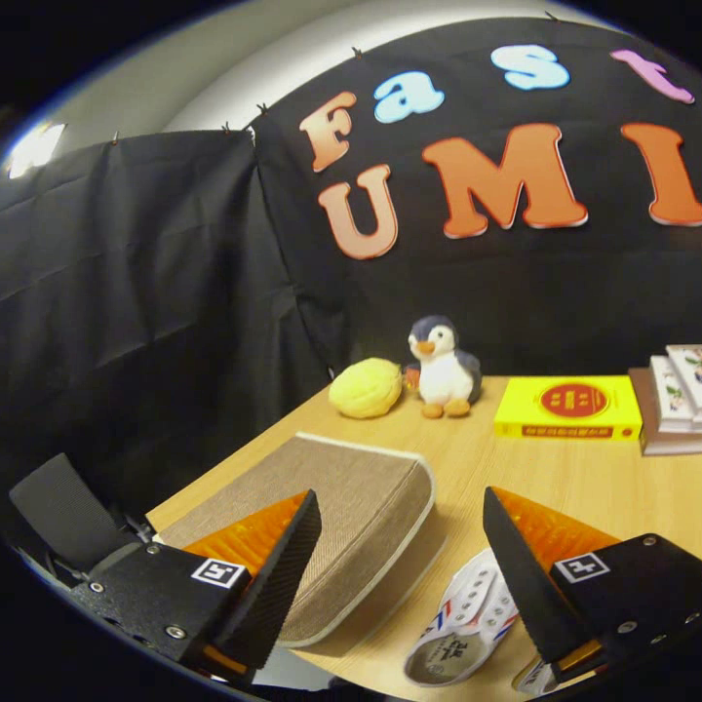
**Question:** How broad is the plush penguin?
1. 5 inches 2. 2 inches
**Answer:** 1

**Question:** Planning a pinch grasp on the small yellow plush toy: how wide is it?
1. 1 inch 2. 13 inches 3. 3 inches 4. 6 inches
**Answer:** 4

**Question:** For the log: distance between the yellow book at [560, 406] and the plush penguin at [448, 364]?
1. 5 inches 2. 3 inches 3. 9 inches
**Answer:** 3

